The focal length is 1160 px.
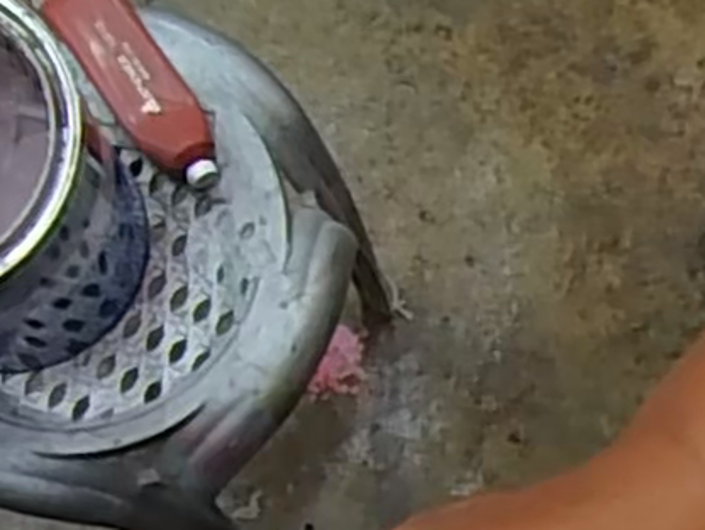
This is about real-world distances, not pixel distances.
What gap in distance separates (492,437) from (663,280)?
0.775 feet

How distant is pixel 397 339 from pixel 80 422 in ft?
1.653

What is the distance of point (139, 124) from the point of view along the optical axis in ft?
2.396

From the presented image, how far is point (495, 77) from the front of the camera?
1.227m

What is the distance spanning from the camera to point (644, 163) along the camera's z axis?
119.6cm

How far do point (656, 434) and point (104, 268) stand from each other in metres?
0.463

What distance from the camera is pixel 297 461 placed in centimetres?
112.3

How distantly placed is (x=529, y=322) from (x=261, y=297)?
505 millimetres

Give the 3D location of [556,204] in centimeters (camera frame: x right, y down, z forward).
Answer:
(20.7, -6.2, 117.4)

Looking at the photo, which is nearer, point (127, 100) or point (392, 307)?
point (127, 100)

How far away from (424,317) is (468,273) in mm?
65

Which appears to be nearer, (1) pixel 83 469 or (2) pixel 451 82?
(1) pixel 83 469

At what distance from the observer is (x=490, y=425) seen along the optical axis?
3.739ft

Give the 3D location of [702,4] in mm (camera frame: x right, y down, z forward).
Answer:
(372, -277, 1236)

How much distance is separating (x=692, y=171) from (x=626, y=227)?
0.096m

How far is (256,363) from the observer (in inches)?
27.69

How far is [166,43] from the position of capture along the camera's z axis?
0.755 meters

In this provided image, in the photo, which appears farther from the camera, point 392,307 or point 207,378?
point 392,307

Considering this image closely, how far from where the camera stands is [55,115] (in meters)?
0.543

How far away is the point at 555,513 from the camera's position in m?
0.286

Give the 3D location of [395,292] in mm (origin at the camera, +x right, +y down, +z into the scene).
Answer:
(43, 27, 1158)
